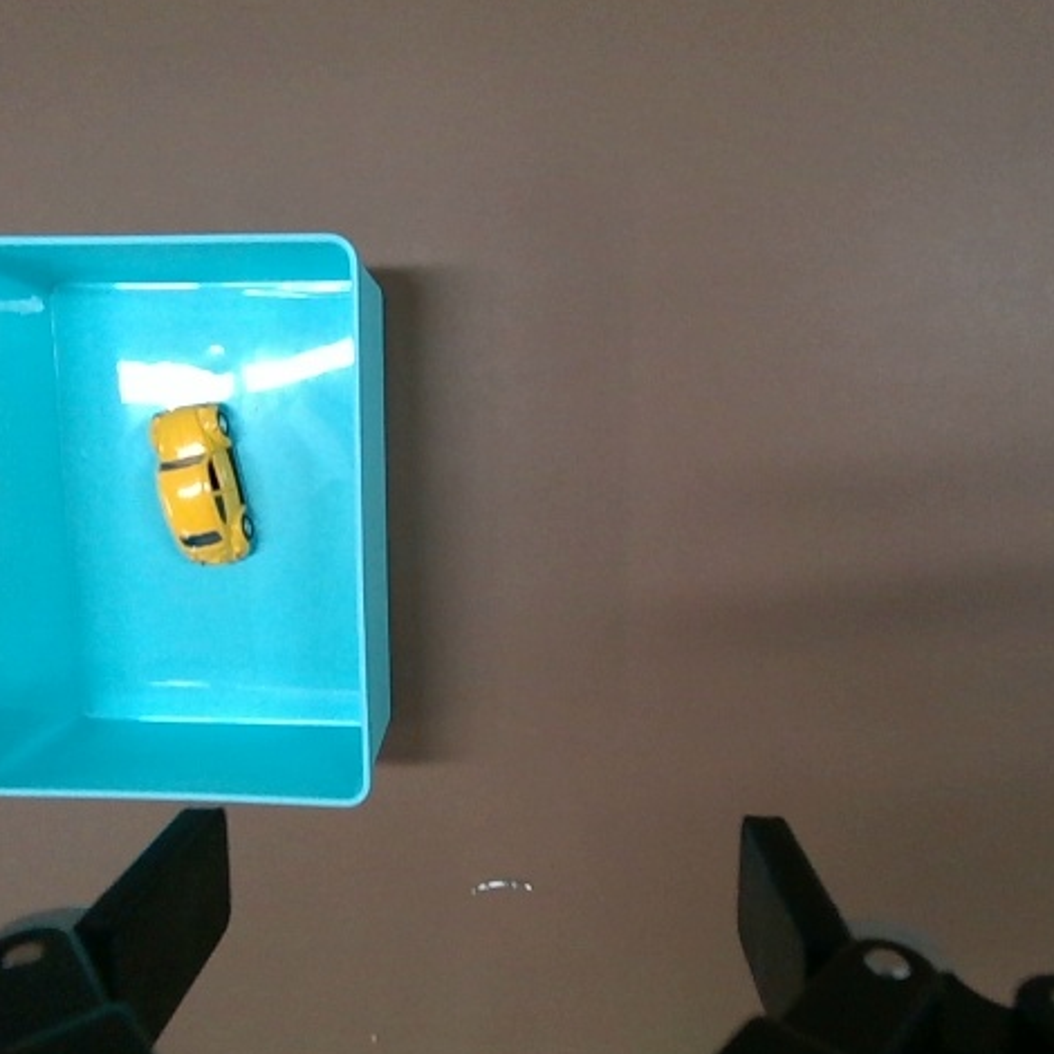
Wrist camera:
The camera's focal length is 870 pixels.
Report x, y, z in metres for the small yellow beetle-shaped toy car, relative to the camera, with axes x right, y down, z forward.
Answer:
-0.215, -0.034, 0.547
